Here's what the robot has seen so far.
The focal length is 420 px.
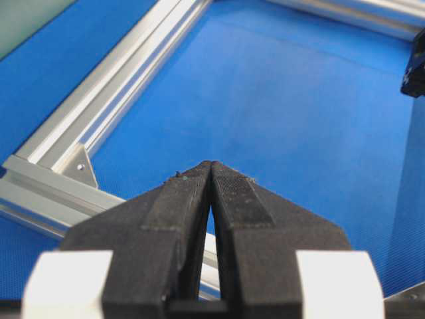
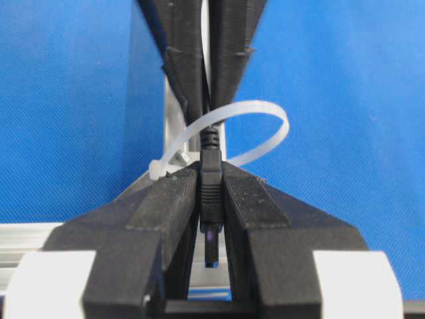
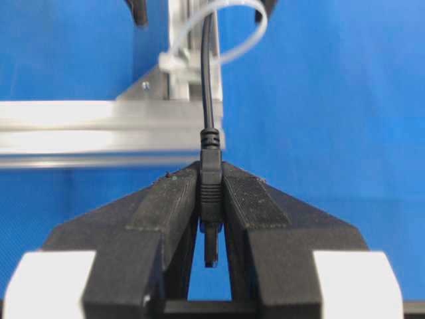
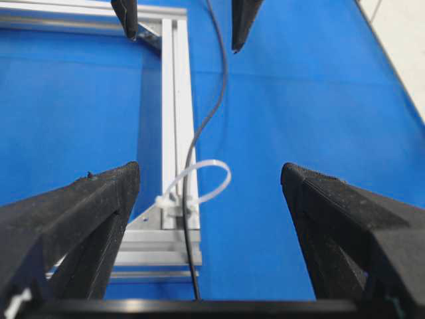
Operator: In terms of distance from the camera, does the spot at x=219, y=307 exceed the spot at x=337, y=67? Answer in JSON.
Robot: {"value": false}
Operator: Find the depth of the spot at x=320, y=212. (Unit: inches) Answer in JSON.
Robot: {"value_in": 4.5}
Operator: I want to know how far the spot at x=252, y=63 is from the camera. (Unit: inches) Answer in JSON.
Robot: {"value_in": 21.0}
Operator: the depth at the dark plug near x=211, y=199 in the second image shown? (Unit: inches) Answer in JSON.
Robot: {"value_in": 5.3}
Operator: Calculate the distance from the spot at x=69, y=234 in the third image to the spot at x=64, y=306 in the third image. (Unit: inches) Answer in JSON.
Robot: {"value_in": 0.7}
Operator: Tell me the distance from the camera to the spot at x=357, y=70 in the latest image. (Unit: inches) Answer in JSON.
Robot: {"value_in": 22.0}
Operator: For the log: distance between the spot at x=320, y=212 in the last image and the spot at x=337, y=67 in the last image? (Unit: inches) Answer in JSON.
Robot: {"value_in": 19.0}
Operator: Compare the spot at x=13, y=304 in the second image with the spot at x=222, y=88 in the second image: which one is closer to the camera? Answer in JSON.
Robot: {"value": "spot at x=13, y=304 in the second image"}
